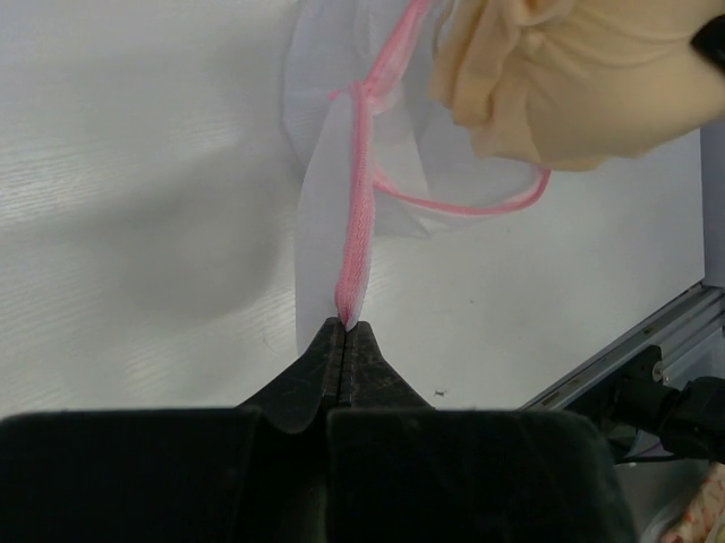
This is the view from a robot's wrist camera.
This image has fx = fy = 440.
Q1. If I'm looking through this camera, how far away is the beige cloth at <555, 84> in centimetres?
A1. Approx. 18.2 cm

